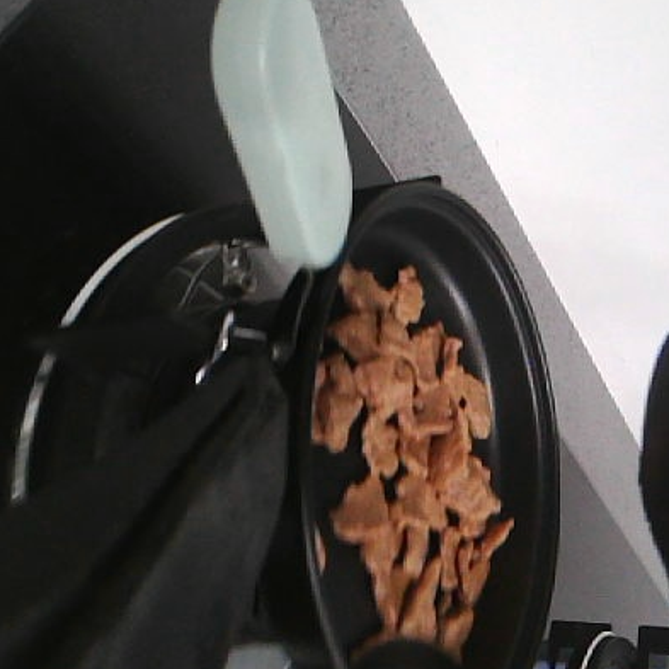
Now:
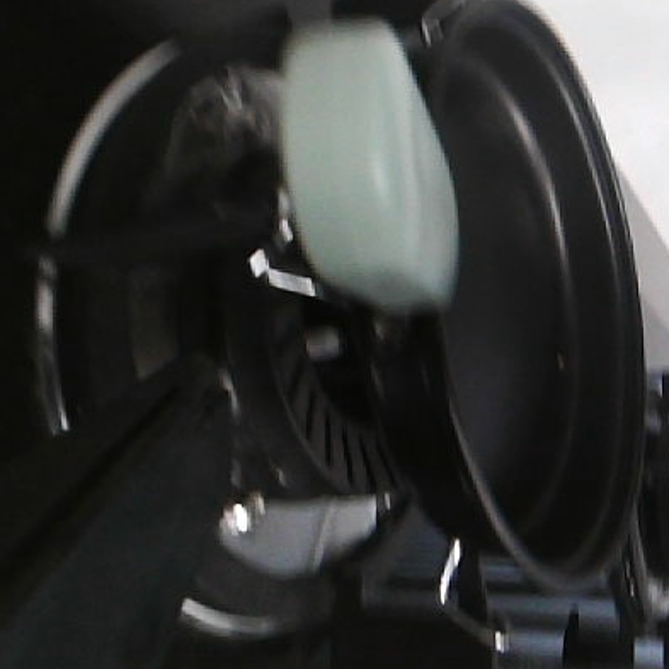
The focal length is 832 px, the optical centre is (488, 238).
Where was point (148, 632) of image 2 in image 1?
on the gripper
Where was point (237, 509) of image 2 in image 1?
hidden
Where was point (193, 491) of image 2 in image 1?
on the gripper
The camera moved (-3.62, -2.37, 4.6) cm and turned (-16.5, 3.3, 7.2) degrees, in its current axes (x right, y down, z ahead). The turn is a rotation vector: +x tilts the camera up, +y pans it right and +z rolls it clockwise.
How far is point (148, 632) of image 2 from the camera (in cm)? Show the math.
In image 1: it moves with the camera, so can't triangulate
Estimated depth: about 8.4 cm
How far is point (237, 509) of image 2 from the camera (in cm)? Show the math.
In image 1: hidden, so can't triangulate
Estimated depth: about 21.1 cm
